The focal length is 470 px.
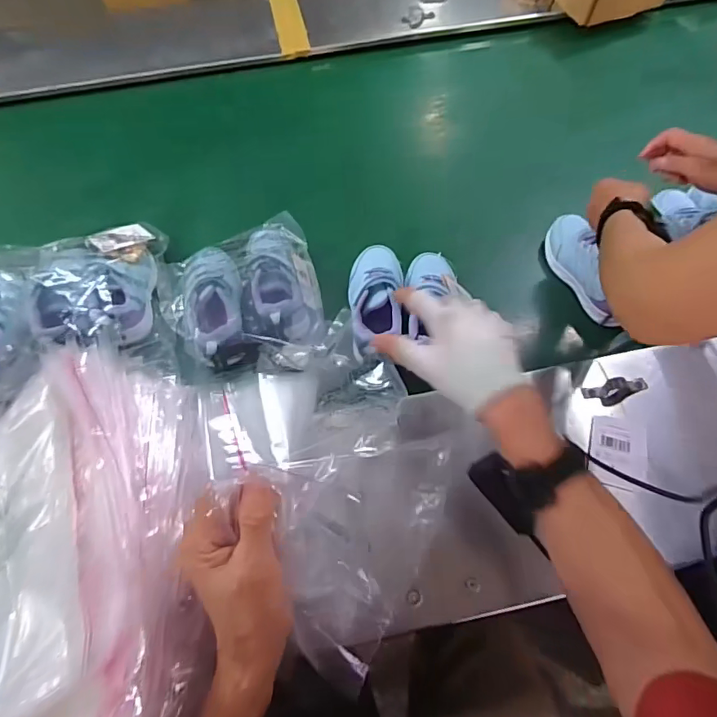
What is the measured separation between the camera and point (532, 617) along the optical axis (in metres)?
0.580

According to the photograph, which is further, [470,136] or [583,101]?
[470,136]

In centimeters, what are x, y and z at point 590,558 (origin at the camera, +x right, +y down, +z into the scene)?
(17.2, 14.9, 34.9)

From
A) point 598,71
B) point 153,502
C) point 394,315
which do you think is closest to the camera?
point 153,502

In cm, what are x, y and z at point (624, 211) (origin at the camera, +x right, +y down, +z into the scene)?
(28.1, -15.6, 49.7)

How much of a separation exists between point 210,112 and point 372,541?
34.34 inches

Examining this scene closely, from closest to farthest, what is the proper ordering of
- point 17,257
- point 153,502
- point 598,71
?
point 153,502
point 17,257
point 598,71

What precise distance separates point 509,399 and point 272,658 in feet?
0.836

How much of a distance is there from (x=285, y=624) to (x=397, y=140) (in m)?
0.971

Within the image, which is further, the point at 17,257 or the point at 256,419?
the point at 17,257

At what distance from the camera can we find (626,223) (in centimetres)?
47.7

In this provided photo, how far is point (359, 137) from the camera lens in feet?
3.321

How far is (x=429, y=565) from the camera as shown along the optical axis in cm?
47.6

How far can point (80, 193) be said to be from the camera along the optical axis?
0.928m

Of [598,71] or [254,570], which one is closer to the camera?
[254,570]

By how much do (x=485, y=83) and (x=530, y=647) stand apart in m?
1.017

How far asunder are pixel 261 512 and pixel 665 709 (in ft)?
0.938

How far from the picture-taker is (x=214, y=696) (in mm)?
295

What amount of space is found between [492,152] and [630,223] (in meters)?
0.603

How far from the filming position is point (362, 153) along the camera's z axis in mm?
1022

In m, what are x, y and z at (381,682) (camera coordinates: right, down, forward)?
(0.030, 0.416, 0.604)

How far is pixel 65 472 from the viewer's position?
367mm

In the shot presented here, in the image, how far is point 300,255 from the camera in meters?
0.673
